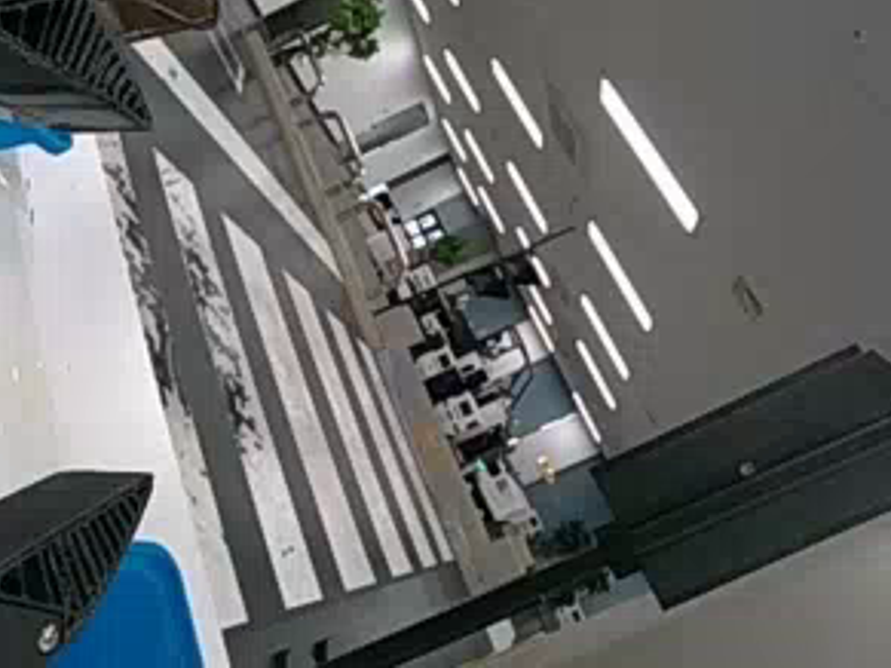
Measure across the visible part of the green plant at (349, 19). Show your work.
Physical size ~ 47.4 cm
Opposite edges: (329, 16), (378, 25)
Apparent size = sqrt((378 - 329)**2 + (25 - 16)**2) = 50 px
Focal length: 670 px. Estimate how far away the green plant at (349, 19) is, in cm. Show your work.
Depth = focal length * physical size / apparent size = 670 * 47.4 / 50 = 635.2 cm
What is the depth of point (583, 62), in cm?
493.2
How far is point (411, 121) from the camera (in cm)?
661.3
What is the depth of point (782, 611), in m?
1.939
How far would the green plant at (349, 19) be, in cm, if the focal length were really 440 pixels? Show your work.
Depth = focal length * physical size / apparent size = 440 * 47.4 / 50 = 417.1 cm
